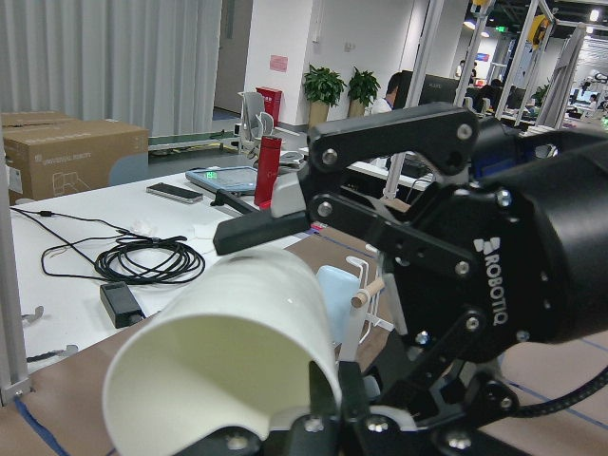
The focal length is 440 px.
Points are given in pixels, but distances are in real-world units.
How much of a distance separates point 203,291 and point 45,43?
150.06 inches

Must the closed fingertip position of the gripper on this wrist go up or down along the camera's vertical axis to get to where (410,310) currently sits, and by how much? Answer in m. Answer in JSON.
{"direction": "up", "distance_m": 0.025}

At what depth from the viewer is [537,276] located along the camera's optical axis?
0.163 metres

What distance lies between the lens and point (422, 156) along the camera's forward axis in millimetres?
159

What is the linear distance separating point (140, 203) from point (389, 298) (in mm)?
1215

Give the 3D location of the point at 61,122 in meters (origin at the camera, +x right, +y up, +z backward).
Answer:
(-1.696, 0.746, -3.043)

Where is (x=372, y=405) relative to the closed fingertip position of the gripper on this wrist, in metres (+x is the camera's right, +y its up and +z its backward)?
(0.016, -0.019, -0.032)

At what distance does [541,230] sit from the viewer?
155mm

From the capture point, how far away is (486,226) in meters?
0.167

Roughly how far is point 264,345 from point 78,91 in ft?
12.924

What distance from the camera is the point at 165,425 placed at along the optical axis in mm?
161

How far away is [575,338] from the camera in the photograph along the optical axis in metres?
0.165

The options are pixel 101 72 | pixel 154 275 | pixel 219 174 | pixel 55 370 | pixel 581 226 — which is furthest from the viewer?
pixel 101 72

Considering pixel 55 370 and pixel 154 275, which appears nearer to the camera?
pixel 55 370

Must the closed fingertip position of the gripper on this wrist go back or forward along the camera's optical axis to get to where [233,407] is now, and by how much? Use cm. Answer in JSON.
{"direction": "forward", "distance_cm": 1.9}

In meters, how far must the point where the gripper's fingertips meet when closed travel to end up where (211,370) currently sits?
0.059

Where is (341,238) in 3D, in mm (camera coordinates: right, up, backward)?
(87, -22, -1087)

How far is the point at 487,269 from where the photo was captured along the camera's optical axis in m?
0.172

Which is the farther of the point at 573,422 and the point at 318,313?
the point at 573,422

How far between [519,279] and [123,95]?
4.228 metres

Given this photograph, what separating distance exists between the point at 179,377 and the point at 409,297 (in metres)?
0.096

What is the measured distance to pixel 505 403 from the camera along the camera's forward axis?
0.193 m

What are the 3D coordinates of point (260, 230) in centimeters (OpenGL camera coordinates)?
(-1.7, 0.0, -16.1)

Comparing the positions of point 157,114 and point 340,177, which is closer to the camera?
point 340,177

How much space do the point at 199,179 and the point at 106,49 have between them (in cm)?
279.6

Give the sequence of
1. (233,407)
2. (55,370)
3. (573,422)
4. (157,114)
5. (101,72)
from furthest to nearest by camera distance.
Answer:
(157,114), (101,72), (573,422), (55,370), (233,407)

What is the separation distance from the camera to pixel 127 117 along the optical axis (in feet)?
13.033
